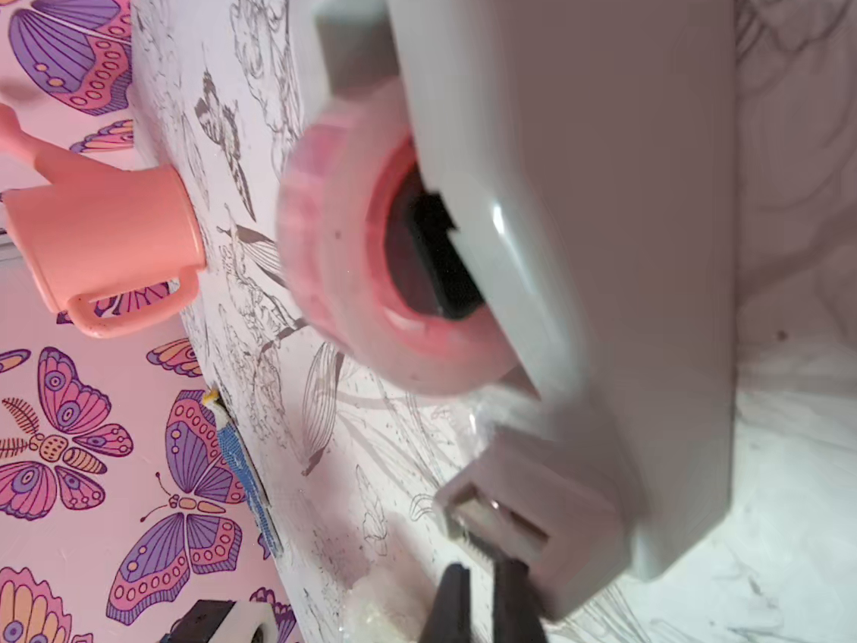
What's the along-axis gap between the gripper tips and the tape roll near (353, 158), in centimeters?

0.6

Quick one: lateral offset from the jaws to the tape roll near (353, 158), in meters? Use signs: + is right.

-0.018

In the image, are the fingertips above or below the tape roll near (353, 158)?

below

